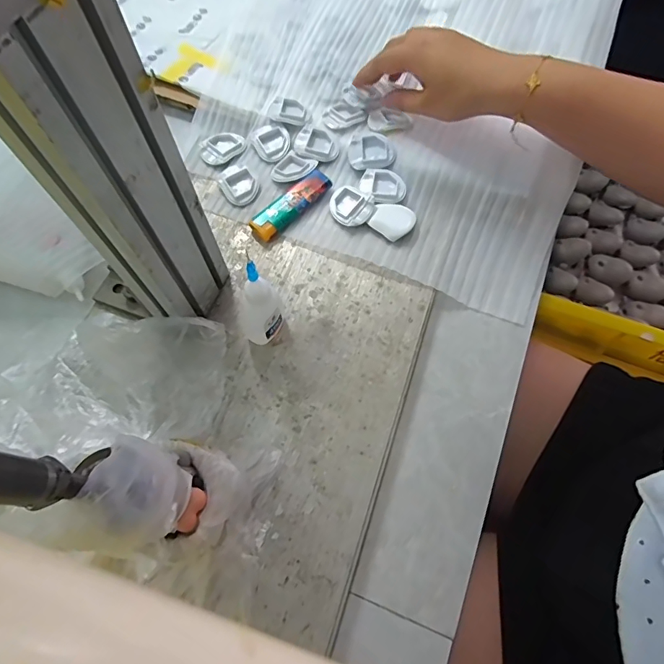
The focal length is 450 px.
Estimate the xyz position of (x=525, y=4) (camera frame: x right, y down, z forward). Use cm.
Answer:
(19.9, -33.8, 46.2)

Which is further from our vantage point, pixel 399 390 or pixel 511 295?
pixel 511 295

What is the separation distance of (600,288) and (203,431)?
0.536 metres

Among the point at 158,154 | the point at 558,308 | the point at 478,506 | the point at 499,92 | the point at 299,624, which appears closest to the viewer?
the point at 158,154

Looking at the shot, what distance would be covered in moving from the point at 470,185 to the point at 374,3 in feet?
0.772

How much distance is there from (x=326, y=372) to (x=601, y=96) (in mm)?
276

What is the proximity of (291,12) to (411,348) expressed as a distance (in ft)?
1.283

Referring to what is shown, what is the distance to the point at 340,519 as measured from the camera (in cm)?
28.8

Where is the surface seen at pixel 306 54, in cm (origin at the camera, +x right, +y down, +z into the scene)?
(-2.5, -27.4, 44.1)

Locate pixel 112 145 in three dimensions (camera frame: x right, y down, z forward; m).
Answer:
(-0.096, -0.081, 0.195)

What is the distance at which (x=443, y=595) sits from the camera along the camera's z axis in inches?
11.09

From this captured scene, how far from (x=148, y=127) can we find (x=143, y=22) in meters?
0.373

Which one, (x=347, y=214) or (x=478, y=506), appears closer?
(x=478, y=506)

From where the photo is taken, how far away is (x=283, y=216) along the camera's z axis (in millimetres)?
370

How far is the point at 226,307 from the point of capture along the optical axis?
1.148ft

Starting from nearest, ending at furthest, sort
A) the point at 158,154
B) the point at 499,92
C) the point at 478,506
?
the point at 158,154, the point at 478,506, the point at 499,92

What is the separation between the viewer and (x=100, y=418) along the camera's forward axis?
291 mm

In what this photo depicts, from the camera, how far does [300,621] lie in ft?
0.873

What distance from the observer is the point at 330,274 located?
1.185 ft

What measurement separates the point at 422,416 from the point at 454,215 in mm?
172

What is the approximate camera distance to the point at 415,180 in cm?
38.1

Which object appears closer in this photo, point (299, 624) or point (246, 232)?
point (299, 624)

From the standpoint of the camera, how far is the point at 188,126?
1.433ft
